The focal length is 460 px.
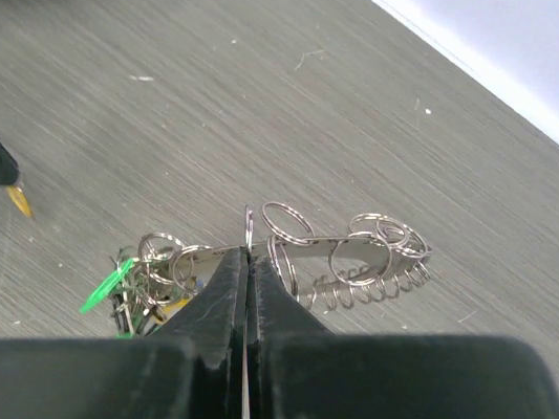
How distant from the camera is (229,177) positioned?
0.468 metres

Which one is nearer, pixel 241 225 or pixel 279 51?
pixel 241 225

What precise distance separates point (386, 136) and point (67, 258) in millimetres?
380

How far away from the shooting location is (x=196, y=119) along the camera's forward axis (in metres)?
0.481

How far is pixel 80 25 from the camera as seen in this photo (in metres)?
0.475

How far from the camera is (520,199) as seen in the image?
586 millimetres

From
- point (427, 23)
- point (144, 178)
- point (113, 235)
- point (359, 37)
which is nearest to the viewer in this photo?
point (113, 235)

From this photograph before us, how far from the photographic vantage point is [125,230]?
16.29 inches

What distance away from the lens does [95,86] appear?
1.497 ft

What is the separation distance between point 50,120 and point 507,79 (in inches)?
23.14

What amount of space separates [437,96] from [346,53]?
5.30 inches

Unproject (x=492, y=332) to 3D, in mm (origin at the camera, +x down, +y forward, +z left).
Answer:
(134, 501, -230)

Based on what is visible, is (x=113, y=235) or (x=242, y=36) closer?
(x=113, y=235)

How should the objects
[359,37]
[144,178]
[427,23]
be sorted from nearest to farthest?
[144,178]
[359,37]
[427,23]

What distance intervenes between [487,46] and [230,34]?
35.6 cm

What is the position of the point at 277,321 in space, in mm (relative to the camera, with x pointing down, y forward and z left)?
(21, 87, 1)

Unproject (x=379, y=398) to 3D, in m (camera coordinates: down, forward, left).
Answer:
(0.013, 0.032, -0.007)

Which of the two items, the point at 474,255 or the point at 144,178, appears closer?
the point at 144,178

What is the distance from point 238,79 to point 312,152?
119 millimetres

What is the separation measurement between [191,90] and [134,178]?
0.404ft

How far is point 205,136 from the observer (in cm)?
47.6

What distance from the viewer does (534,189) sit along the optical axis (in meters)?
0.600

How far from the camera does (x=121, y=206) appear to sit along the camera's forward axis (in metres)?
0.420
